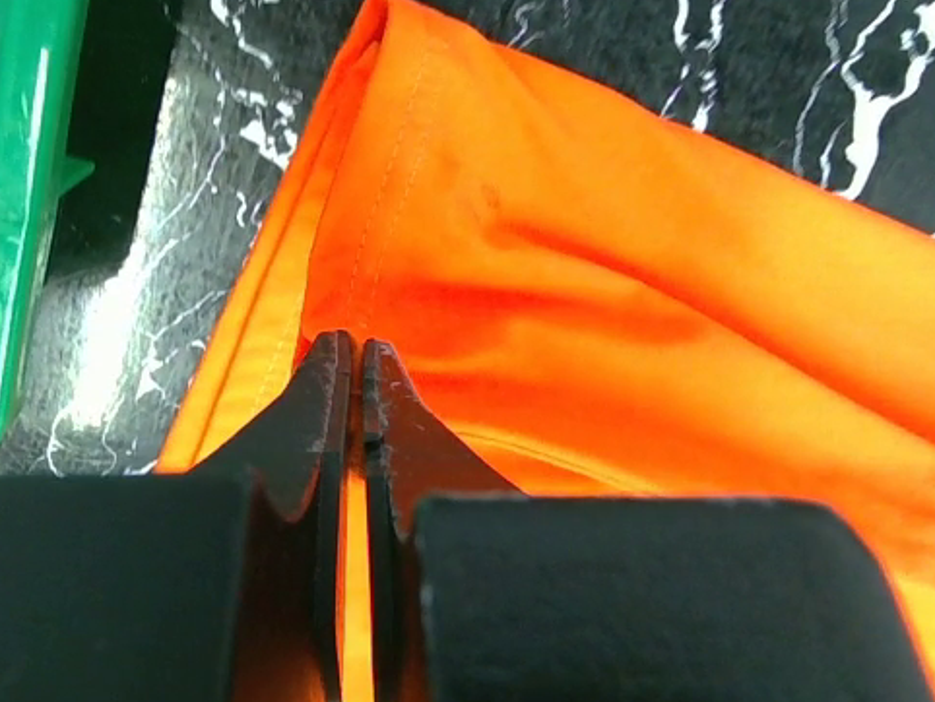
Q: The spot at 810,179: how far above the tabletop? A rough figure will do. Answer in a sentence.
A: It's 0mm up.
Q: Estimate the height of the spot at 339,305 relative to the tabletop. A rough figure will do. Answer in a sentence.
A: It's 26mm up.
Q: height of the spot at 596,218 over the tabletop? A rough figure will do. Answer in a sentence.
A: Its height is 16mm.
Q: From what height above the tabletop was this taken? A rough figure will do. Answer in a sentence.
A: The camera is at 207mm.
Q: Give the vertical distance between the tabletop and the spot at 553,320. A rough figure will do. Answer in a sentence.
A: It's 20mm up.
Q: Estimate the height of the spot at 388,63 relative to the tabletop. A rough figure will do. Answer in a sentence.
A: It's 19mm up.
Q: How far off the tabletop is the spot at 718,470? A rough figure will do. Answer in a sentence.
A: It's 21mm up.
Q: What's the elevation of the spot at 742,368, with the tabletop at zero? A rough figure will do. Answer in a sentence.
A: It's 17mm up.
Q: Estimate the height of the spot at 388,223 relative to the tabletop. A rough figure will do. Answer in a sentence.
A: It's 23mm up.
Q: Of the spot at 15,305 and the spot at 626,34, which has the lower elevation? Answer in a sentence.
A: The spot at 626,34 is lower.
